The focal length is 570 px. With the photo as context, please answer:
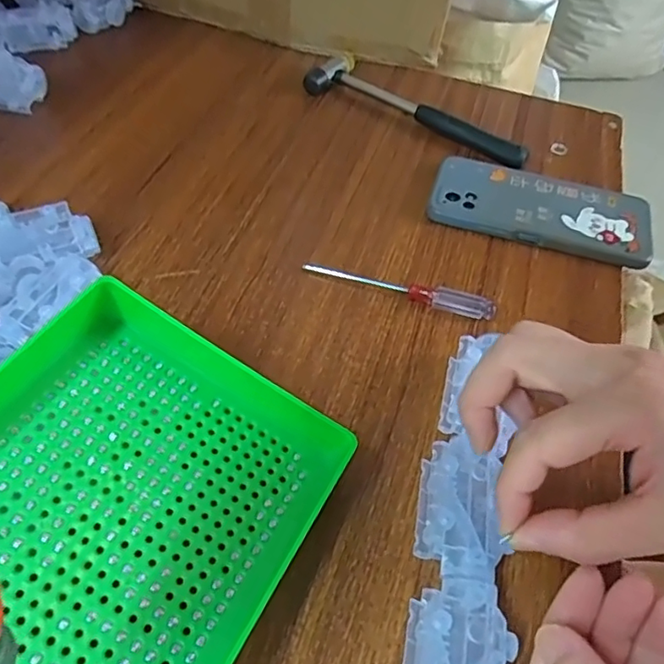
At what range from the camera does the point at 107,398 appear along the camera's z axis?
0.273 m

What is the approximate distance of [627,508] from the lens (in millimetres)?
209

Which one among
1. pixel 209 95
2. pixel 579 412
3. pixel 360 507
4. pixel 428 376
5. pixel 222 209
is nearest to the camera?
pixel 579 412

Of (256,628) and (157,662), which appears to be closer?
(157,662)

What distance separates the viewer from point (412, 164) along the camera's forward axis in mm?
482

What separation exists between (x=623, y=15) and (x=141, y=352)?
74.63 inches

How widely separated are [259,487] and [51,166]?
0.316 meters

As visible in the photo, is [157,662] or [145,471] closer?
[157,662]

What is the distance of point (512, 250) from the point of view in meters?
0.412

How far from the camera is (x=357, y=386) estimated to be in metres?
0.332

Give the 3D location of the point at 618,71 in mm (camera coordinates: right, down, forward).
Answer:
(936, -850, 1852)

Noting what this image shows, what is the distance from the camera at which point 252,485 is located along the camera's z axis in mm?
272

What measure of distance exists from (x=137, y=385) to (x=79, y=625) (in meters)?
0.107

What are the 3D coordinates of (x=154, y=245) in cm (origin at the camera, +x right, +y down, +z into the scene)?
(-12.2, -5.9, 39.4)

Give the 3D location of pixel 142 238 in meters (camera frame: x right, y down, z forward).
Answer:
(-0.132, -0.065, 0.398)

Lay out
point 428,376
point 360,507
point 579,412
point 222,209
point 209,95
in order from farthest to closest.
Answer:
point 209,95 > point 222,209 > point 428,376 > point 360,507 > point 579,412

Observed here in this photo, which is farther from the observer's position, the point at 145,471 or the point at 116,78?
the point at 116,78

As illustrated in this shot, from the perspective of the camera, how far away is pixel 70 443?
0.842ft

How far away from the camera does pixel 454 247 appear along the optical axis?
414 mm

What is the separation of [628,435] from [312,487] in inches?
5.74

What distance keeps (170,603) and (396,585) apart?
10.2 centimetres

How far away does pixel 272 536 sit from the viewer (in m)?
0.262

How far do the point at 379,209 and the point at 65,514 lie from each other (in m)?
0.298
